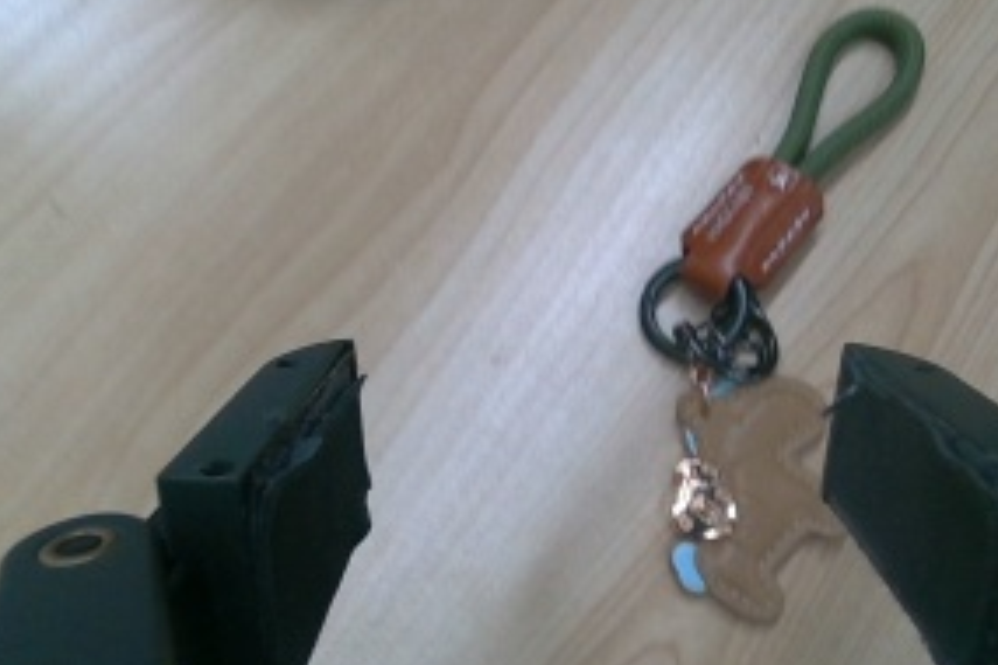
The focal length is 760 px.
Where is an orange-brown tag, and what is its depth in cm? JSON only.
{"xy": [754, 225], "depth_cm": 19.0}
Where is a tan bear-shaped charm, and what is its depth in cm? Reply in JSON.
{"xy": [754, 432], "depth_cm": 18.4}
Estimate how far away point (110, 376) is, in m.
0.204
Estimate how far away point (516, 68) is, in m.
0.224
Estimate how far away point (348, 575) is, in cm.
18.4
